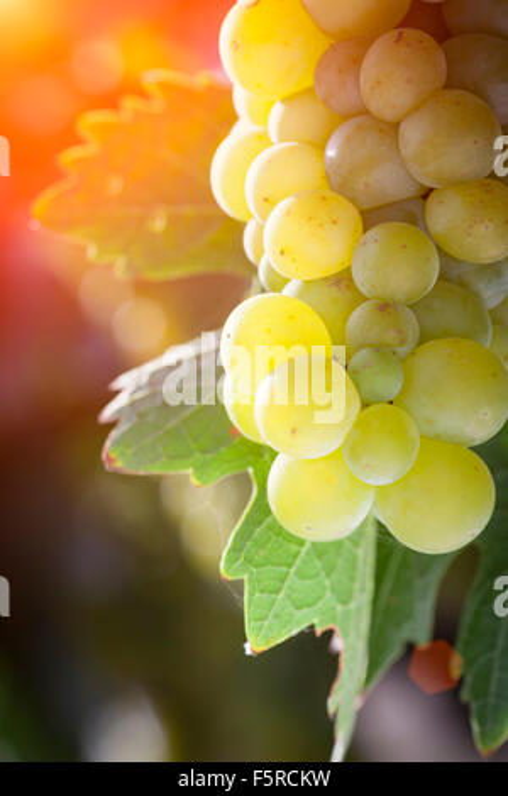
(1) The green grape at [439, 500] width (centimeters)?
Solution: 1.6 centimeters
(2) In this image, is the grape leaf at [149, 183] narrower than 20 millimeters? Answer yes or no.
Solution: no
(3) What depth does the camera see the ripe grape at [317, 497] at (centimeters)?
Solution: 19.6 centimeters
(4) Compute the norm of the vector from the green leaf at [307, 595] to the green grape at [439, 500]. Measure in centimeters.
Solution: 5.2 centimeters
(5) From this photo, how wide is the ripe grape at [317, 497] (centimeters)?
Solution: 1.5 centimeters
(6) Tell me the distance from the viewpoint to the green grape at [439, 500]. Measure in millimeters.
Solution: 193 millimeters
